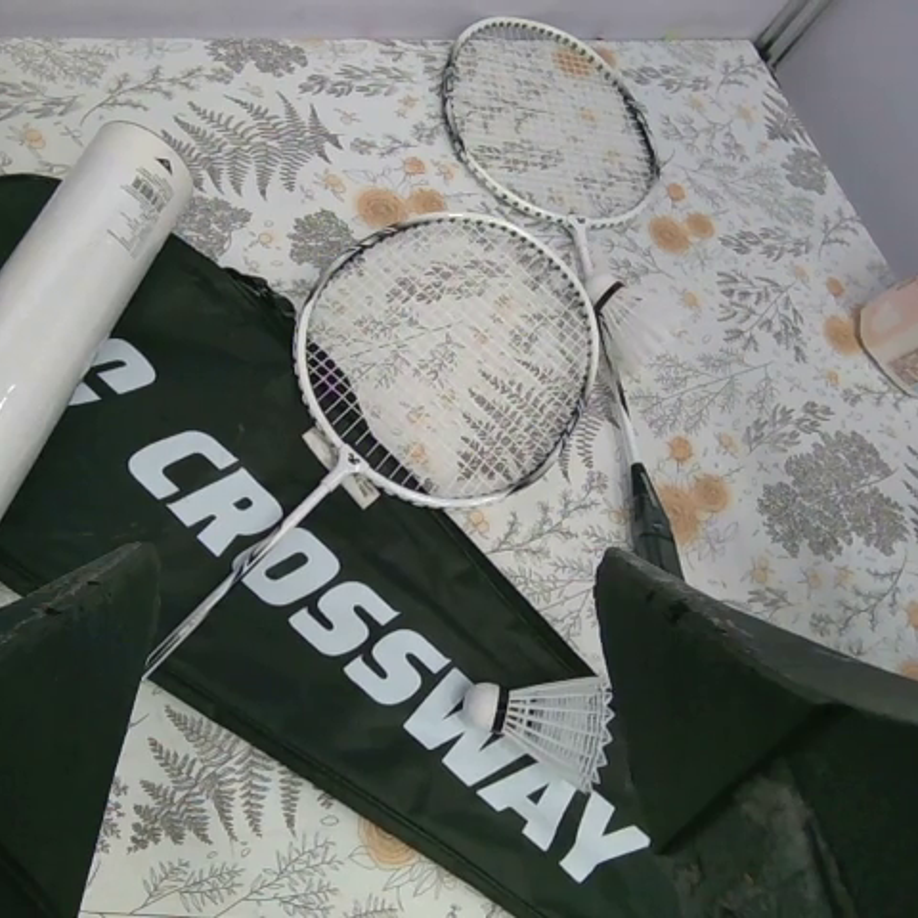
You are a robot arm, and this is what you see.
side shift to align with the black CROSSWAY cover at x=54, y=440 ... 18.6 cm to the left
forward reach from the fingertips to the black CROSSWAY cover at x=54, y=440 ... 20.3 cm
